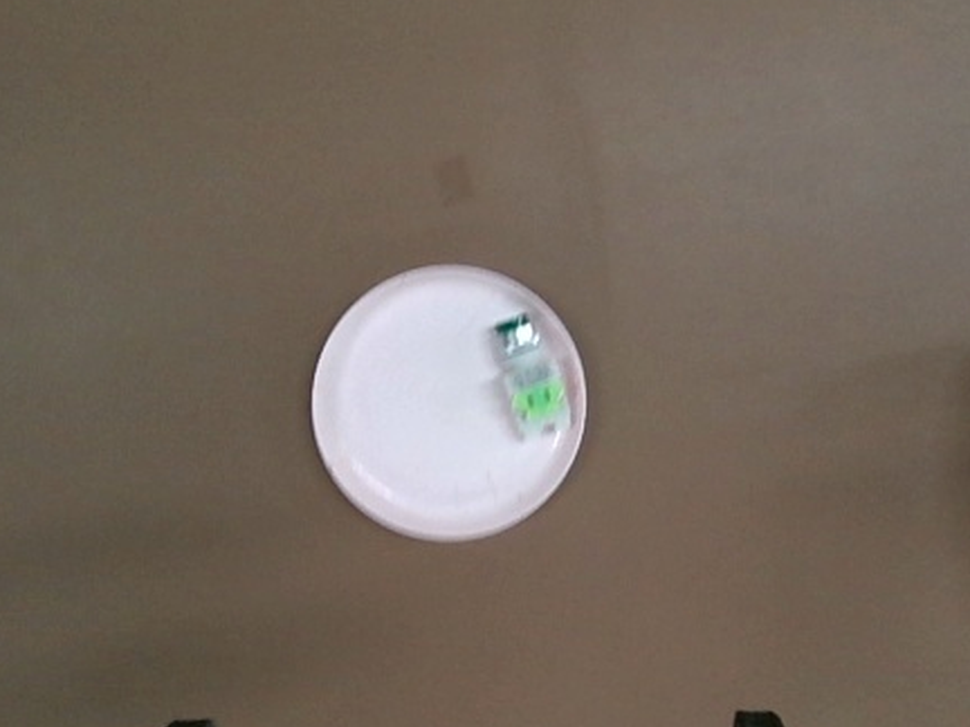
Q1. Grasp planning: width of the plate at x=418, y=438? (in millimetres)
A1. roughly 186 mm

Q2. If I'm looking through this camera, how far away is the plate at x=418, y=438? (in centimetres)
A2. Close to 60.8 cm.

